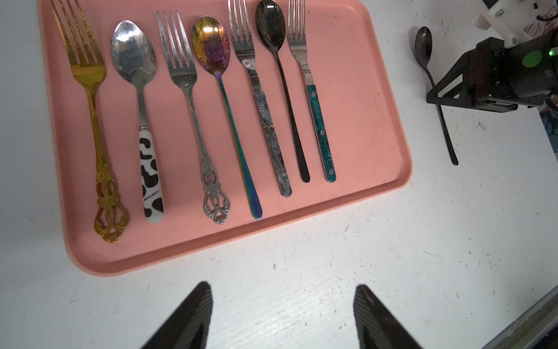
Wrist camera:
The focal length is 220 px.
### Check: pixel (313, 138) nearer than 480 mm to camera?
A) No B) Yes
B)

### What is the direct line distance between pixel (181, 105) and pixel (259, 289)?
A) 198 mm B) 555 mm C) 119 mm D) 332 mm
A)

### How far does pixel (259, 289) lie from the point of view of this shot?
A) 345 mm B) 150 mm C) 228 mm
C)

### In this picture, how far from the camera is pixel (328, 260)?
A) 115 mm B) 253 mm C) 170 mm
B)

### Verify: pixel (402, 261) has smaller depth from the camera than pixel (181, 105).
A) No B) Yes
A)

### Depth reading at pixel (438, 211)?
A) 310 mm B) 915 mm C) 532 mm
A)

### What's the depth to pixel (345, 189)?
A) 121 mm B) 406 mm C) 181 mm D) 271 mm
D)

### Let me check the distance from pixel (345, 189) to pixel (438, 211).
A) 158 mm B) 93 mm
A)

